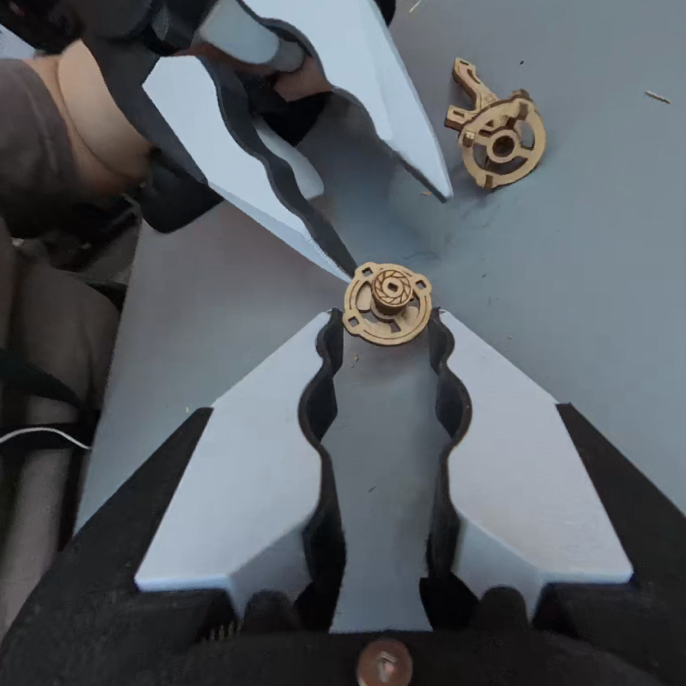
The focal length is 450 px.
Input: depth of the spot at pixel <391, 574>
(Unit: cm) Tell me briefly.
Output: 14.3 cm.
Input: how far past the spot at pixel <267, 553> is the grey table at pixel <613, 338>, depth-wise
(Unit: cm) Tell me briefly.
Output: Depth difference is 5.6 cm.
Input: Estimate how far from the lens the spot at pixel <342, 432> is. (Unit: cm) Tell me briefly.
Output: Looks like 17.8 cm.
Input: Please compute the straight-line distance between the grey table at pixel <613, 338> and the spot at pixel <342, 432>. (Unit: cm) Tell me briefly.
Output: Just about 10.2 cm.
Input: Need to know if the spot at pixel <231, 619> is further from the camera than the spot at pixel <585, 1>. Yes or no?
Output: No.
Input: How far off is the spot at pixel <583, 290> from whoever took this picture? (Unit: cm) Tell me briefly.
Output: I'd say 13.4 cm.
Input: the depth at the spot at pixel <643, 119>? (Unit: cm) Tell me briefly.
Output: I'd say 14.1 cm.
